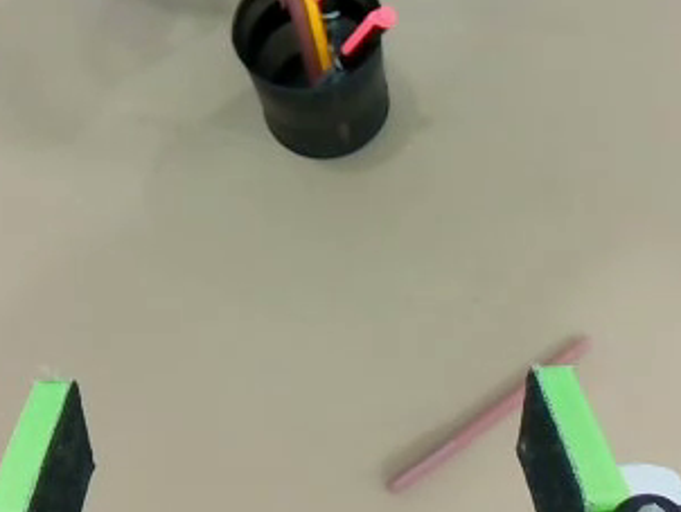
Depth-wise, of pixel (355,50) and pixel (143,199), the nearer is pixel (355,50).
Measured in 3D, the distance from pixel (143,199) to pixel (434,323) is 7.9 inches.
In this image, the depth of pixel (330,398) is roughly 18.7 inches.
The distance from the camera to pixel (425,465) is 17.8 inches.
